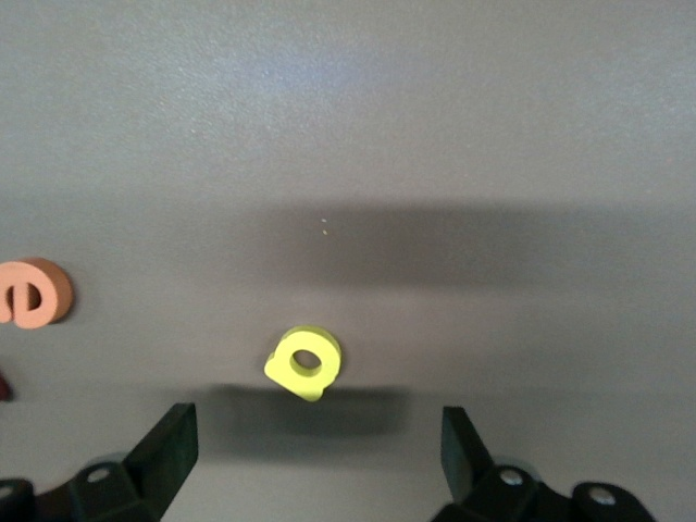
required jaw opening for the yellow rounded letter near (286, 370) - 2.5 centimetres
